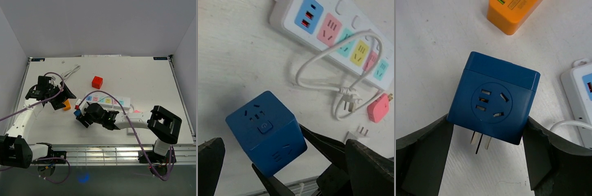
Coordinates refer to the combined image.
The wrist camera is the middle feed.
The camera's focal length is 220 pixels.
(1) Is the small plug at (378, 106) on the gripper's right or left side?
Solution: right
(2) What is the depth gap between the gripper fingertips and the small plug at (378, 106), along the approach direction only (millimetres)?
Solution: 257 mm
